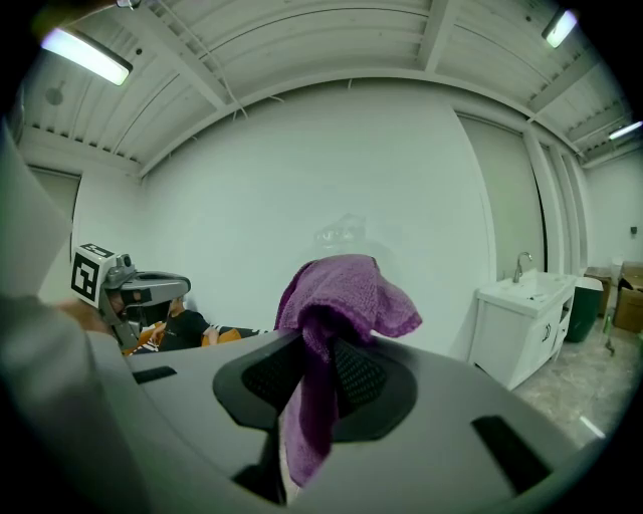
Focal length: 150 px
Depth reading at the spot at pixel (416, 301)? 93 cm, roughly.
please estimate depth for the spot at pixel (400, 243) About 94 cm from the camera.
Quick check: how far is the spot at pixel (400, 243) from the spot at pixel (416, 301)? Somewhere around 42 cm.
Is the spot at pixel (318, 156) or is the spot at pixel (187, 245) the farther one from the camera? The spot at pixel (187, 245).
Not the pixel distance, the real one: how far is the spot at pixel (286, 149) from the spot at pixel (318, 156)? Roughly 28 cm.
